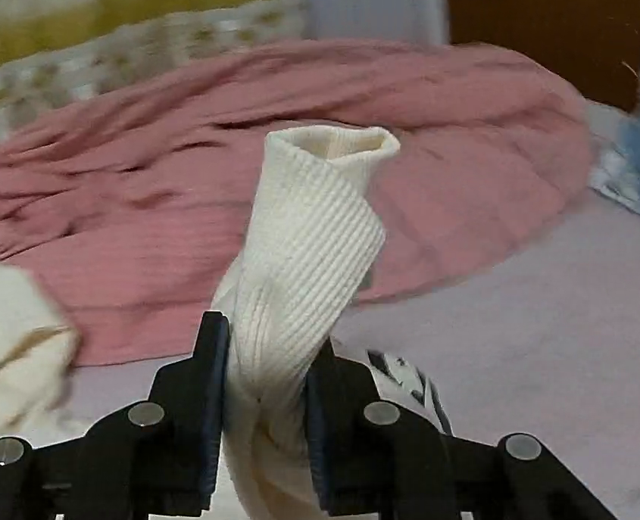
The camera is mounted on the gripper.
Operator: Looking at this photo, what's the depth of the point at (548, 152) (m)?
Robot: Depth: 0.58 metres.
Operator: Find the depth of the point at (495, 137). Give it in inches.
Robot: 24 inches from the camera.
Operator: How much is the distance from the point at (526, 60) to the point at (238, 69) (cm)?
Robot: Looks like 46 centimetres.
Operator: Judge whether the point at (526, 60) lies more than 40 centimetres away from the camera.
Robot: yes
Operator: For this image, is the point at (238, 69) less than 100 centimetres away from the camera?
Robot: yes
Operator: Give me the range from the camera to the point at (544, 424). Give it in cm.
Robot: 36 centimetres, roughly.
